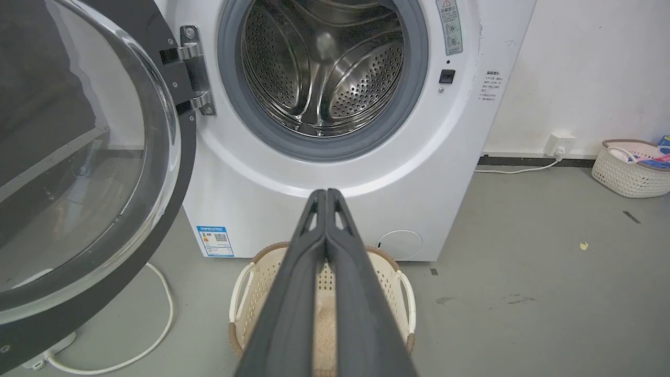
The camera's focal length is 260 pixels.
Is the distance from the camera to the spot at pixel (423, 91) smaller than the distance from the camera to the spot at pixel (545, 290)? (Y/N)
Y
How far does the spot at pixel (168, 193) lie from the point of view of this shot?
30.5 cm
Say which is more distant from the camera: the spot at pixel (466, 160) or the spot at pixel (183, 169).
the spot at pixel (466, 160)
whats closer to the camera the spot at pixel (363, 201) or the spot at pixel (495, 158)
the spot at pixel (363, 201)
If you stretched a string from the spot at pixel (466, 160) straight to the spot at pixel (495, 158), how long would it be?
74.1 cm
